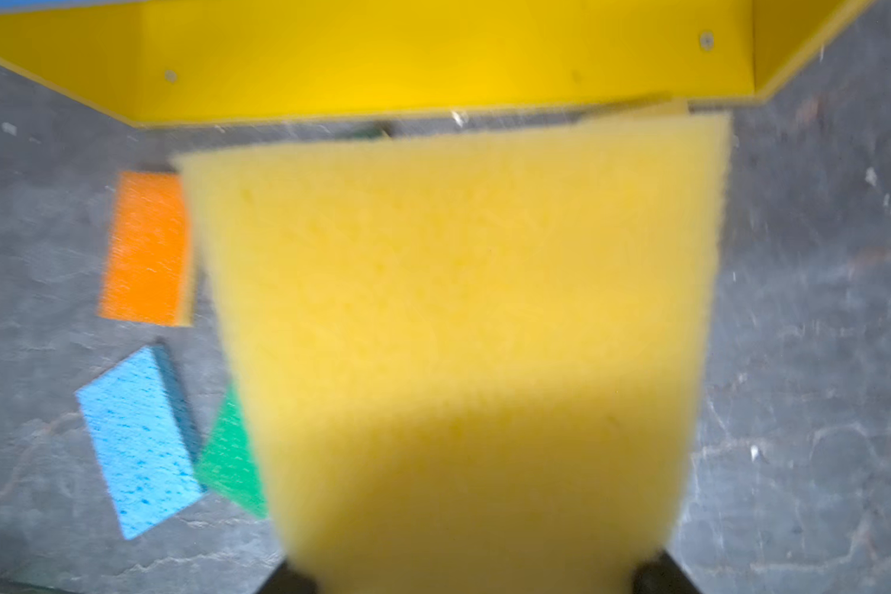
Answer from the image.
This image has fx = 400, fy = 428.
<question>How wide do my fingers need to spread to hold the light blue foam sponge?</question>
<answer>8.3 cm or so.</answer>
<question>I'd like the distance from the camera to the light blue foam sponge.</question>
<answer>It's about 32.4 cm away.</answer>
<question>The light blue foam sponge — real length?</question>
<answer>Roughly 12.2 cm.</answer>
